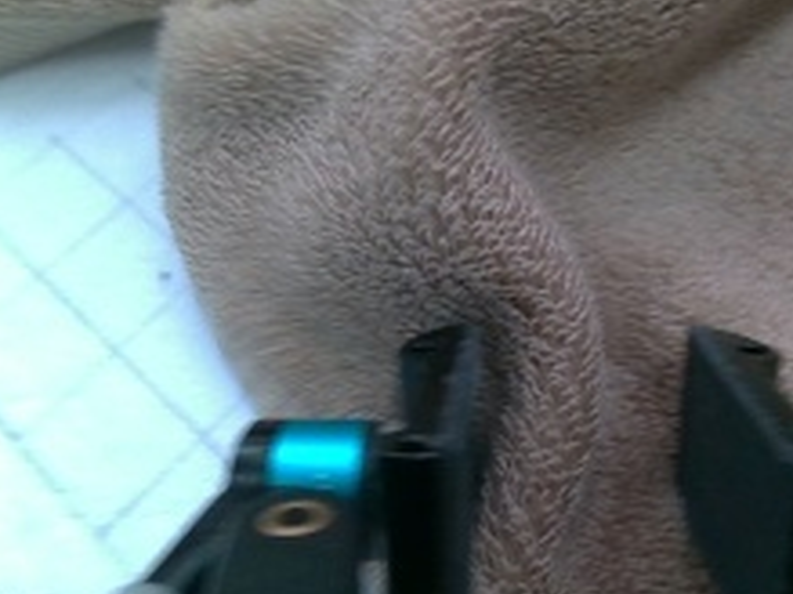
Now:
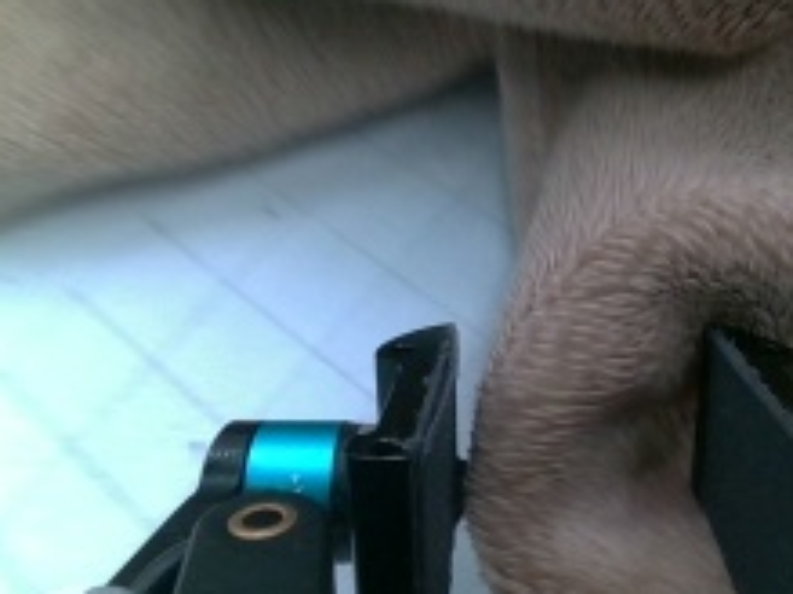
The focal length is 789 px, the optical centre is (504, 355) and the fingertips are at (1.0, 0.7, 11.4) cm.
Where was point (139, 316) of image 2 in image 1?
[116, 160]
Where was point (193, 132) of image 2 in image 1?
out of view
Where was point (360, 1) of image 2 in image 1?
out of view
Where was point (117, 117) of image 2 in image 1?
out of view
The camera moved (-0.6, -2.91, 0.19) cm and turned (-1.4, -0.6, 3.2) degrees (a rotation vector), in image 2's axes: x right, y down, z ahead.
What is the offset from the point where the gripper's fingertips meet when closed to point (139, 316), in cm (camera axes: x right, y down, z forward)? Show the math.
Match in image 1: (116, 160)
Lens distortion: small
Without the rotation = (116, 160) rotated by (1.4, 0.6, -3.2) degrees = (113, 162)
Parallax in y = 162 − 316 = -154 px
Pixels from centre = 162 − 355 = -193 px
Depth = (focal length × move down − pixels from centre × move ahead) / parallax = (789 × (-2.91) − (-193) × 0.19) / (-154) = (-2295.99 − (-36.67)) / (-154) = -2259.32 / (-154) = 14.7 cm
Right of the camera = (x − centre x) × depth / focal length = (139 − 504) × 14.7 / 789 = -6.8 cm
Down from the camera = (y − centre y) × depth / focal length = (316 − 355) × 14.7 / 789 = -0.7 cm
From the fingertips = (right, down, depth) − fingertips = (-6.8, -0.7, 14.7) − (1.0, 0.7, 11.4) = (-7.8, -1.4, 3.3) cm
Would closing now pinch that exact spot? no
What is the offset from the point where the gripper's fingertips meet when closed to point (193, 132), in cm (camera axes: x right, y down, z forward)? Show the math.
Match in image 1: out of view, so can't triangulate
Depth ≈ 15.4 cm
Right of the camera = (x − centre x) × depth / focal length = (193 − 504) × 15.4 / 789 = -6.1 cm
Down from the camera = (y − centre y) × depth / focal length = (132 − 355) × 15.4 / 789 = -4.4 cm
From the fingertips = (right, down, depth) − fingertips = (-6.1, -4.4, 15.4) − (1.0, 0.7, 11.4) = (-7.1, -5.1, 4.0) cm
Would closing now pinch that exact spot? no
